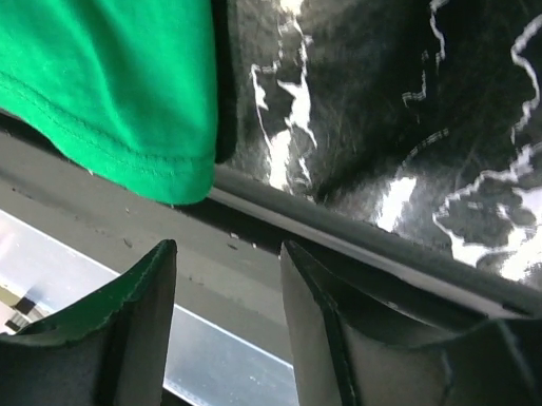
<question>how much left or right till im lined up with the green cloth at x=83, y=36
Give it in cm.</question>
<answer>Should be 3.9 cm left.</answer>
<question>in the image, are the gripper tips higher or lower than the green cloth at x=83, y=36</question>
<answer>In the image, the gripper tips appear lower than the green cloth at x=83, y=36.</answer>
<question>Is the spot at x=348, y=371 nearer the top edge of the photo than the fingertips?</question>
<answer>No.</answer>
